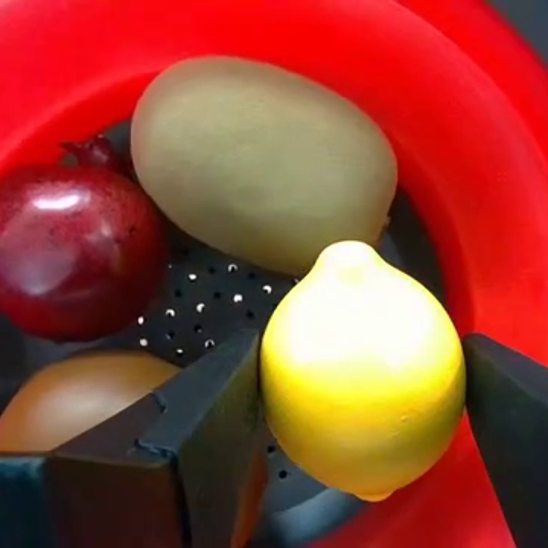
Operator: If a sideways scanning beam hits the dark red fruit at pixel <67, 244> after the yellow lemon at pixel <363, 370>, is it travelling toward the left or right?
Robot: Left
Operator: Trading the positions of the dark red fruit at pixel <67, 244> and the yellow lemon, which of them, the yellow lemon or the dark red fruit at pixel <67, 244>, moves to the right?
Robot: The dark red fruit
Operator: Scanning the photo from top to bottom, which of the yellow lemon or the dark red fruit at pixel <67, 244> would you reach first?
Robot: The dark red fruit
Operator: Plotting raw top-origin pixel (x, y) centers on a standard y-up chart, which point sits nearer the chart's top, the dark red fruit at pixel <67, 244> or the yellow lemon?
Robot: The yellow lemon
